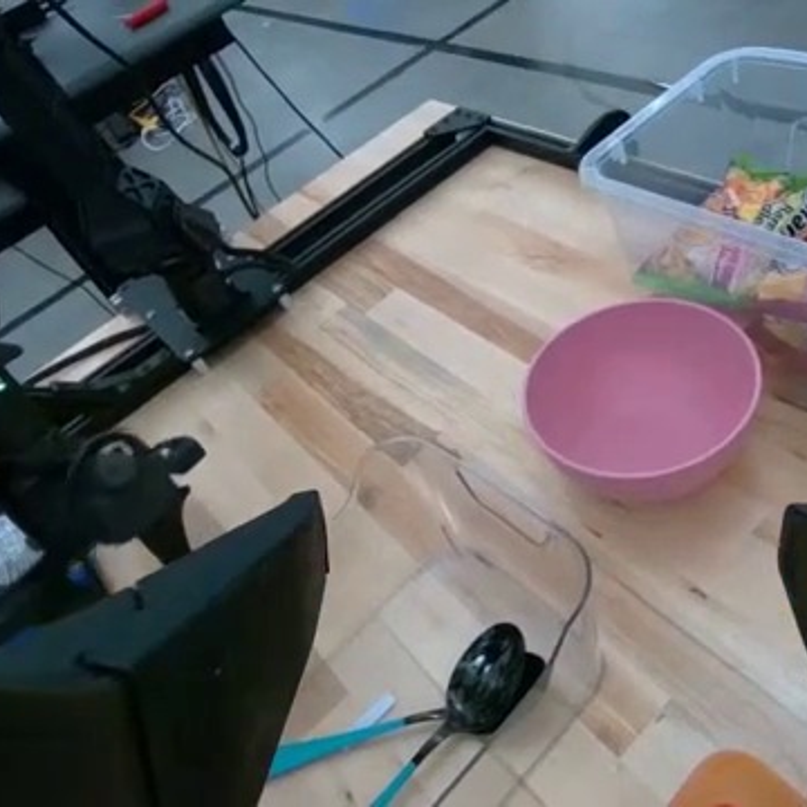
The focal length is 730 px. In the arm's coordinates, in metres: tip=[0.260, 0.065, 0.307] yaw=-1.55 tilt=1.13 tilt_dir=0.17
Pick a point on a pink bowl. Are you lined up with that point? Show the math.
Pink bowl: at (644, 393)
Spot straight below the gripper: below the image
Error right in the image ≈ 0.007 m
Error up in the image ≈ 0.303 m
Image right, in the arm's axes = (cos(yaw), sin(yaw)) = (cos(-1.55), sin(-1.55)) = (0.021, -1.000)
Image up, in the arm's axes = (-sin(yaw), cos(yaw)) = (1.000, 0.021)
Move = error right × image right + error up × image up = 0.007 × (0.021, -1.000) + 0.303 × (1.000, 0.021) = (0.303, -0.001) m
Goal = tip + move = (0.260, 0.065) + (0.303, -0.001) = (0.563, 0.064) m
Length of the move = √(0.303² + (-0.001)²) = 0.303 m
Lined up (within 0.02 m)? 0.303 ≥ 0.02, so no
